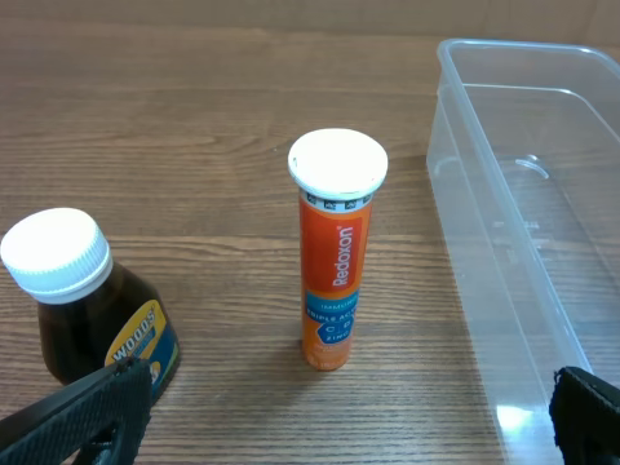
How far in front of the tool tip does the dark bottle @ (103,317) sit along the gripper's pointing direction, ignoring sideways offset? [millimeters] 58 millimeters
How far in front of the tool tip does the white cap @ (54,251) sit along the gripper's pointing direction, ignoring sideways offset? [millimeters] 50 millimeters
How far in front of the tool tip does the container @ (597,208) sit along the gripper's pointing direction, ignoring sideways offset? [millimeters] 225 millimeters
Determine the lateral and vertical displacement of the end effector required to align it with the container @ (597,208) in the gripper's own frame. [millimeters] right: 190 millimeters, then down: 50 millimeters
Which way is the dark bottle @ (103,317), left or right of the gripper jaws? left
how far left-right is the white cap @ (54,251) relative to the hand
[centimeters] left: 9.7 centimeters
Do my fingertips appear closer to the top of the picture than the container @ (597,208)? no
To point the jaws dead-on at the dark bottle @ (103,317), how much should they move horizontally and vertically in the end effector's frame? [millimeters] left: 93 millimeters, then down: 26 millimeters
